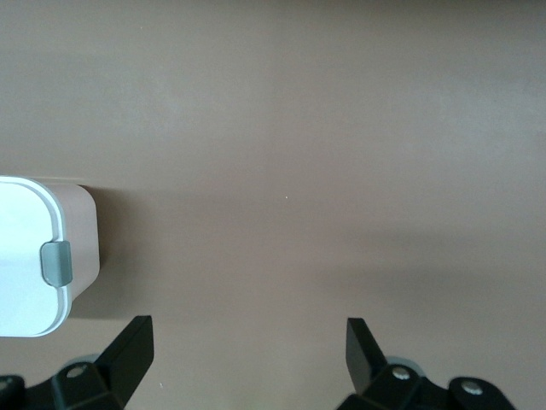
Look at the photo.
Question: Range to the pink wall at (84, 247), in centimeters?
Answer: 53.3cm

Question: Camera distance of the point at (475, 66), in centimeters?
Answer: 55.5cm

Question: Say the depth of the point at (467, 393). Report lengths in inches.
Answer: 3.8in

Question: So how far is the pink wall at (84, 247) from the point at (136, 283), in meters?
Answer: 0.132m

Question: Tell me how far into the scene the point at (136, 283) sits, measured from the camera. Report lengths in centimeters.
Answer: 62.6cm

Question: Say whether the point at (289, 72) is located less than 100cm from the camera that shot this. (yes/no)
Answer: yes

